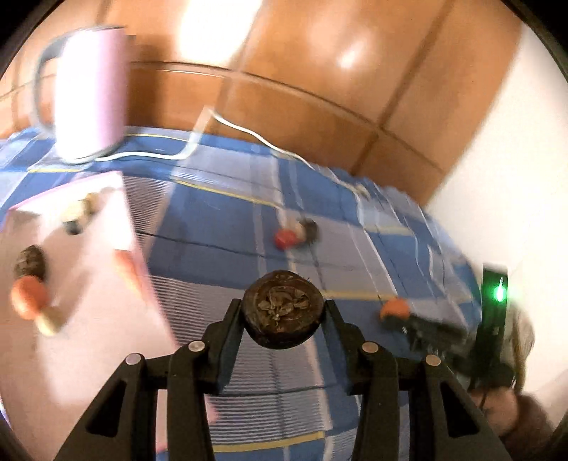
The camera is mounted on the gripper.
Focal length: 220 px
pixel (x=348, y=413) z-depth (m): 0.152
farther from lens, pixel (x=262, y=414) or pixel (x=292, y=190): pixel (x=292, y=190)
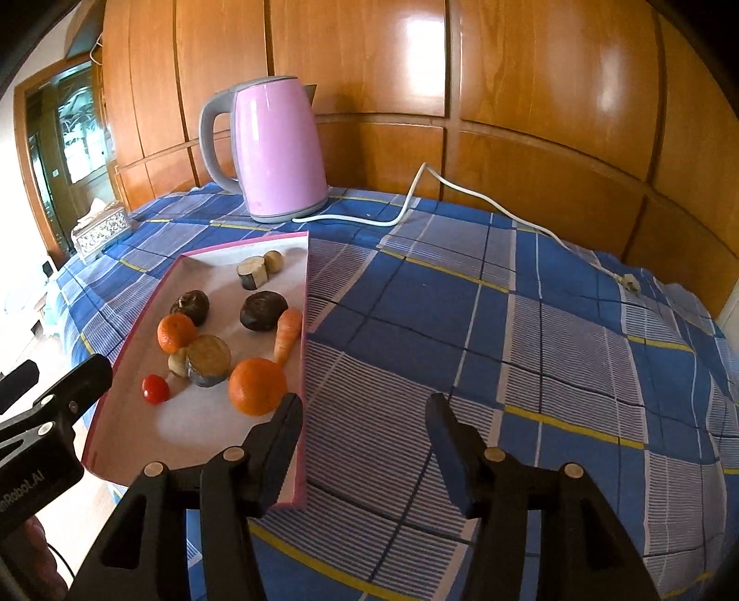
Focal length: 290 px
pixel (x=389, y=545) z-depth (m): 0.124
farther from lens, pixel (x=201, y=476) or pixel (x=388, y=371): pixel (x=388, y=371)
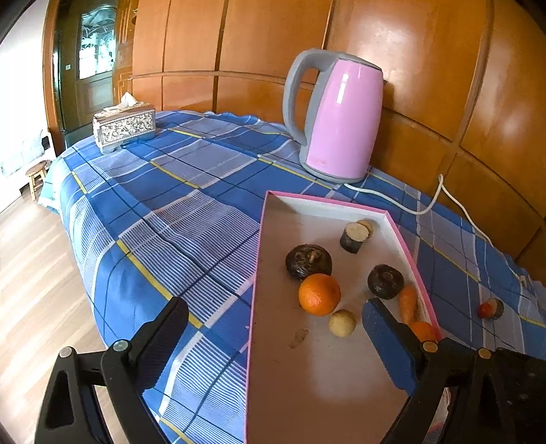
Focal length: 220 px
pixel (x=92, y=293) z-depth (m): 0.210
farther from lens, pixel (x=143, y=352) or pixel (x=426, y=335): pixel (x=426, y=335)
